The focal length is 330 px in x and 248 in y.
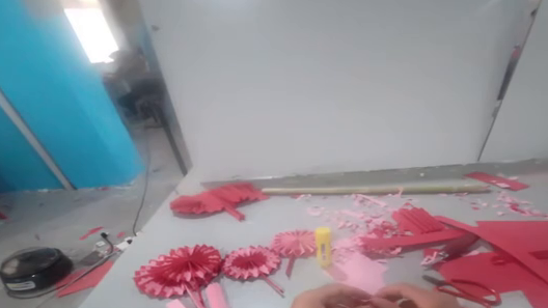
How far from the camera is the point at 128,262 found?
60.3cm

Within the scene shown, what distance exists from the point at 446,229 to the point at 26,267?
2.282 metres

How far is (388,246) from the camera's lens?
565 mm

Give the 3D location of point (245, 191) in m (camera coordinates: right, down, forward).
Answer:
(-0.077, 0.131, 0.897)

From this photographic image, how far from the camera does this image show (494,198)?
2.451ft

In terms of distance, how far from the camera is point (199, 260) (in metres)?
0.544

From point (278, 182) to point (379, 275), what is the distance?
533 mm

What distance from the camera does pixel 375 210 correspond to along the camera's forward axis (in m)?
0.734

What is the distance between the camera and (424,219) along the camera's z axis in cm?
65.6

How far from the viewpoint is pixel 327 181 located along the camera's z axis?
0.961 metres

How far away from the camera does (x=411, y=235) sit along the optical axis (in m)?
0.602

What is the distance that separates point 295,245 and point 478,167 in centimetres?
66.6

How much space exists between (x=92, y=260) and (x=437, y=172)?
6.868 ft

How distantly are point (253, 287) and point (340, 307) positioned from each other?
185 mm

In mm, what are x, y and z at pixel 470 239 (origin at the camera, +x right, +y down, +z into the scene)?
(360, 197, 563)

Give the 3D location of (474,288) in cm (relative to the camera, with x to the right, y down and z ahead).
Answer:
(30.5, 25.8, 43.4)

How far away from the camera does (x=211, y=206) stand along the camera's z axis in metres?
0.823
